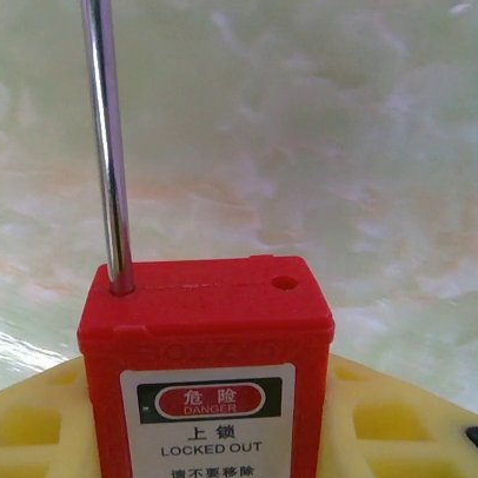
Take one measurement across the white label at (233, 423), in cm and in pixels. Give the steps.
Physical span ≈ 2.6 cm
Endpoints: (127, 423), (292, 423)
Span in the image = 292 - 127 = 165 px
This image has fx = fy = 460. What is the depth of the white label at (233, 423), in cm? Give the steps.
Distance = focal length · physical span / span in the image = 460 · 2.6 / 165 = 7.2 cm
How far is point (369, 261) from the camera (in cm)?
19.6
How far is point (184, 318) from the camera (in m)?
0.069
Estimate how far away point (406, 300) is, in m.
0.202
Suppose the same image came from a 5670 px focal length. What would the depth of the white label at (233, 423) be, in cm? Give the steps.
Distance = focal length · physical span / span in the image = 5670 · 2.6 / 165 = 89.3 cm
